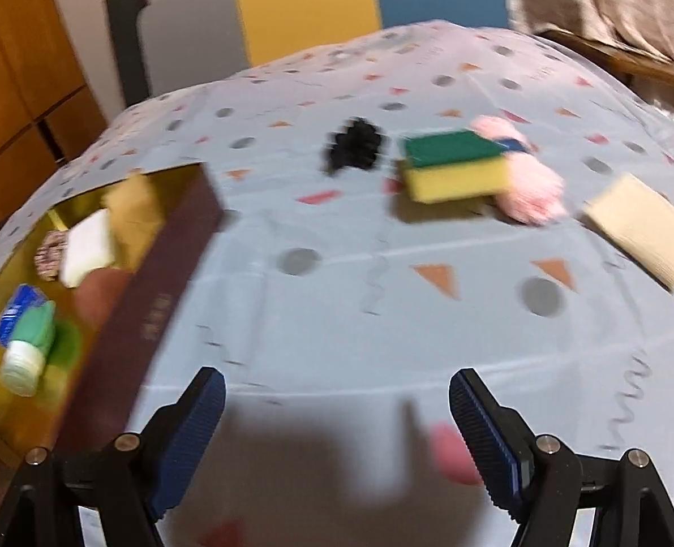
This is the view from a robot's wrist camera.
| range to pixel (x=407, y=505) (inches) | 5.1 |
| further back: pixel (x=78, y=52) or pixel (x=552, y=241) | pixel (x=78, y=52) |
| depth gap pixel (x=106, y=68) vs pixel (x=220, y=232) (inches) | 31.1 |
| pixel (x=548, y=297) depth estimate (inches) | 7.6 |
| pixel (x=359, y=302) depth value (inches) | 8.6 |
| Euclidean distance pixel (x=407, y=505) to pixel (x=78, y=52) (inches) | 72.3 |
